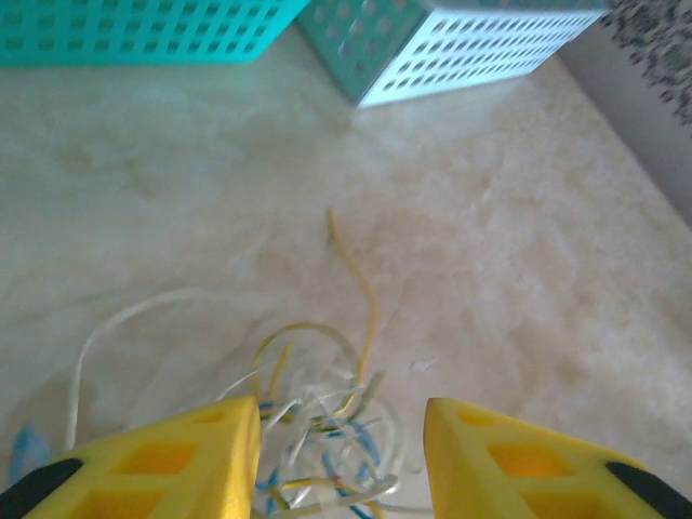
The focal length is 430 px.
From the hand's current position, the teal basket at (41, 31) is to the left.
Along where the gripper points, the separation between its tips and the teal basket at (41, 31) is 12 cm.
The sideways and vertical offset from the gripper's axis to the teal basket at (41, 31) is 12 cm to the left and 8 cm up.
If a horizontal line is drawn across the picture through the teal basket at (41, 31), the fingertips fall below it.
